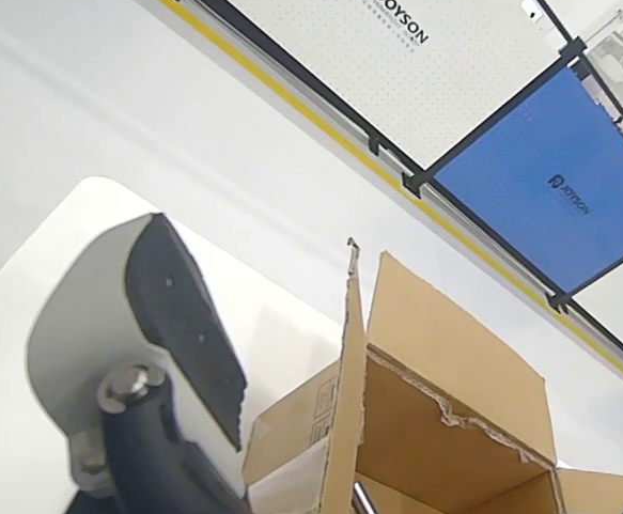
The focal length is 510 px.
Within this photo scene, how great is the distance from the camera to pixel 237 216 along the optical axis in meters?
1.757

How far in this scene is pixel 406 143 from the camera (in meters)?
2.659

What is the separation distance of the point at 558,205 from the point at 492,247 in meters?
0.496

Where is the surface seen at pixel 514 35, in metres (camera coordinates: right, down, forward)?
(0.937, -1.048, 2.209)

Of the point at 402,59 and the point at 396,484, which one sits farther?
the point at 402,59

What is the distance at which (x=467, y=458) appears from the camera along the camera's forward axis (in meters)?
0.556

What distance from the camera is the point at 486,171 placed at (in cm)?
271.4

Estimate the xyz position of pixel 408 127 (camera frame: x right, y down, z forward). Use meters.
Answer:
(0.500, -0.676, 2.599)

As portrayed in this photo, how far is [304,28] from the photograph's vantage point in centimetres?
232.8

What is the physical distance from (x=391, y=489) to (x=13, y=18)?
1.667m

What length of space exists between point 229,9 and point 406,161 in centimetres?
113.5

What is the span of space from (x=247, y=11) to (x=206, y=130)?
773 millimetres

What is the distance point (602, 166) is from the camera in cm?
259.5

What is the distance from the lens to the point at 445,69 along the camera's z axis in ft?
7.770

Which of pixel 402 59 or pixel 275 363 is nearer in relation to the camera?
pixel 275 363

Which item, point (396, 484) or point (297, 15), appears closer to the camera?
point (396, 484)

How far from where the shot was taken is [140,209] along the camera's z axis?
2.000 ft
